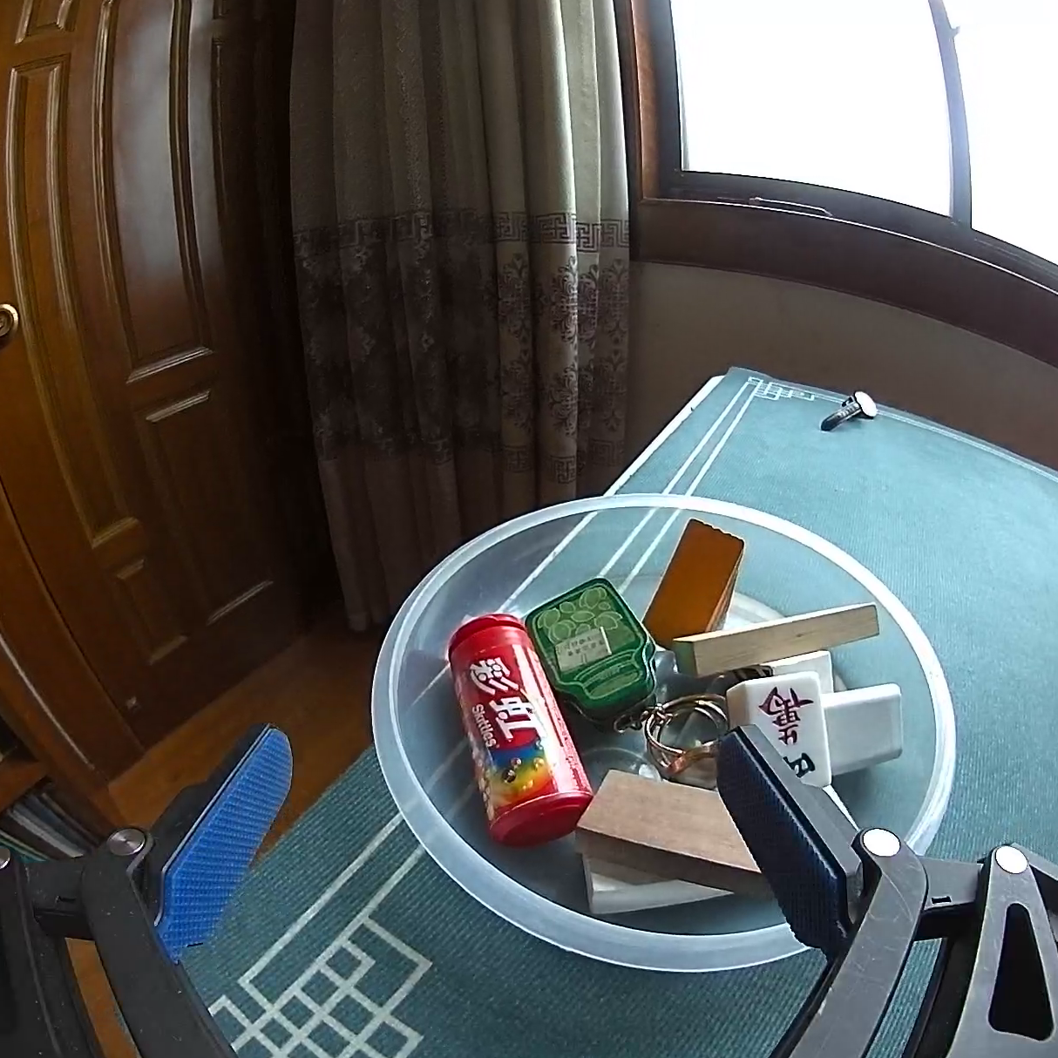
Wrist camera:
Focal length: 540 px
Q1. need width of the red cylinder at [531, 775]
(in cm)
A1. 3.3cm

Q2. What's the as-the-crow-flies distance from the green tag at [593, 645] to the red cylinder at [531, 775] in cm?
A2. 6.3cm

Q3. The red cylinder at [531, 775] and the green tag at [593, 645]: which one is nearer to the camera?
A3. The red cylinder

